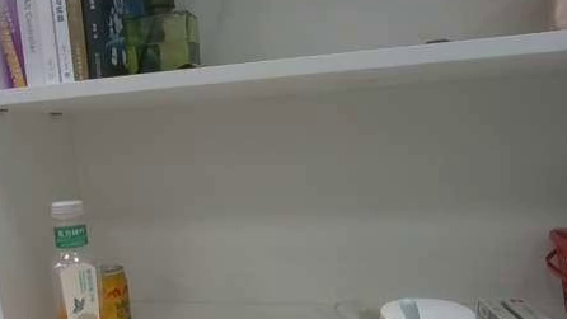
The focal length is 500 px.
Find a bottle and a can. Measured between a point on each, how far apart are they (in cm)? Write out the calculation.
Bottle: pixel (75, 270), depth ≈ 62.4 cm
Can: pixel (117, 318), depth ≈ 72.7 cm
Difference across the image ≈ 8.5 cm
Depth difference = 72.7 - 62.4 = 10.3 cm
Straight-line distance = sqrt(difference across the image^2 + depth difference^2) = sqrt(8.5^2 + 10.3^2) = 13.4 cm
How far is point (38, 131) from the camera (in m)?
0.744
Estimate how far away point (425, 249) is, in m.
0.742
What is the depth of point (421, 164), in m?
0.721
